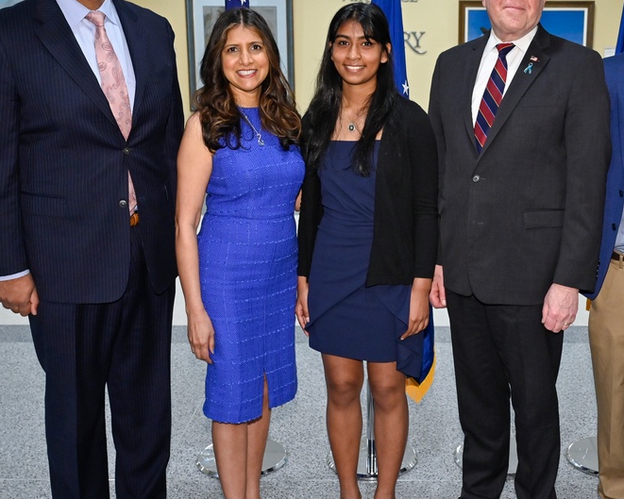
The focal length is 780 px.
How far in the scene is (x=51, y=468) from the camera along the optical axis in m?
2.45

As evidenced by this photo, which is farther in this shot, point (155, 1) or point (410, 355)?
point (155, 1)

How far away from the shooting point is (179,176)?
2.35 m

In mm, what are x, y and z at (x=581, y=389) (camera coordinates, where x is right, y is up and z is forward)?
(1389, -719, 3947)

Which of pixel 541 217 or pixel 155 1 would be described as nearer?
pixel 541 217

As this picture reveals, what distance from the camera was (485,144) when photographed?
7.49 feet

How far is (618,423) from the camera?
8.32ft

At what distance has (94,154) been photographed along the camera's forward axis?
7.33 ft

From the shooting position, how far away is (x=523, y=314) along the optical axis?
7.76 feet

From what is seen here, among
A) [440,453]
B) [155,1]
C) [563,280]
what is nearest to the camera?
[563,280]

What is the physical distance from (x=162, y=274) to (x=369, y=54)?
933mm

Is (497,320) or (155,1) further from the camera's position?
(155,1)

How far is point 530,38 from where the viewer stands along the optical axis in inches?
91.0

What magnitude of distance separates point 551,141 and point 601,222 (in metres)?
0.28

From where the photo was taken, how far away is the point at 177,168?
2430mm

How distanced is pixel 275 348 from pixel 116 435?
0.59 metres

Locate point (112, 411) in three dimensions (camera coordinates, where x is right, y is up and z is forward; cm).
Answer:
(-64, -52, 256)

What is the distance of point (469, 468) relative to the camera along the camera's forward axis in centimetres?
272

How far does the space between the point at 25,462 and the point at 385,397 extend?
1.66 meters

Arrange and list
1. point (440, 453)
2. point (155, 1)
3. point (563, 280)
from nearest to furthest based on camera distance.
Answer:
point (563, 280) → point (440, 453) → point (155, 1)

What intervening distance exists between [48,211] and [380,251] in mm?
972

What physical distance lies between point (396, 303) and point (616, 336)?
0.72 metres

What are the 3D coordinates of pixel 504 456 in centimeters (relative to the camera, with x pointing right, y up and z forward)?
(67, -72, 269)
